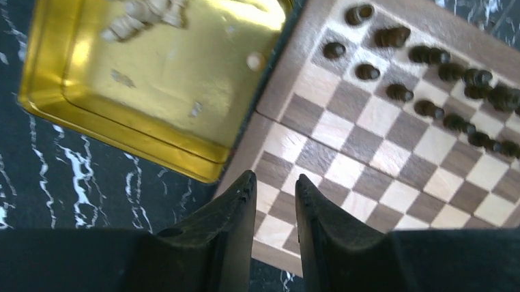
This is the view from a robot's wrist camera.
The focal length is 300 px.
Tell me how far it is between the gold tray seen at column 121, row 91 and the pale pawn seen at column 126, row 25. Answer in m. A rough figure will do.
Approx. 0.06 m.

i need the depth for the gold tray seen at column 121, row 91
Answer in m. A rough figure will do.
Approx. 0.27 m.

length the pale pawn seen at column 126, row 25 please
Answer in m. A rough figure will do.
Approx. 0.03 m.

